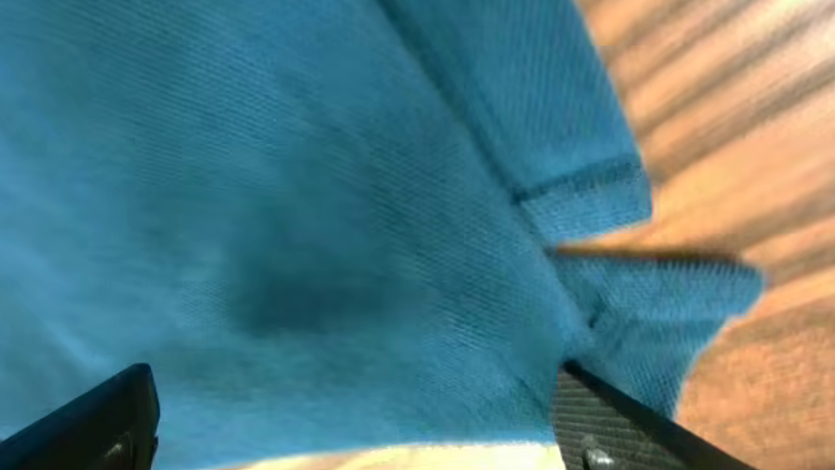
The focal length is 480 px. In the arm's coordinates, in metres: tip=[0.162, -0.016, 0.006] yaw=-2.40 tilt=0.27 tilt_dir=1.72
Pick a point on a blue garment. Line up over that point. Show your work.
Blue garment: pixel (260, 154)
Spot straight below the gripper: (372, 346)
Offset right in the picture: about -0.020 m
Offset up in the picture: about 0.043 m
Picture right, in the arm's axes = (cos(yaw), sin(yaw)) = (cos(-2.40), sin(-2.40)) = (-0.737, -0.675)
Picture up, in the arm's axes = (-sin(yaw), cos(yaw)) = (0.675, -0.737)
Move = offset right * picture right + offset up * picture up = -0.020 * (-0.737, -0.675) + 0.043 * (0.675, -0.737) = (0.044, -0.018) m
Goal = tip + move = (0.162, -0.016) + (0.044, -0.018) = (0.206, -0.034) m
Length of the move = sqrt(0.044^2 + (-0.018)^2) = 0.048 m
Lined up already (within 0.02 m)? 0.048 >= 0.02, so no
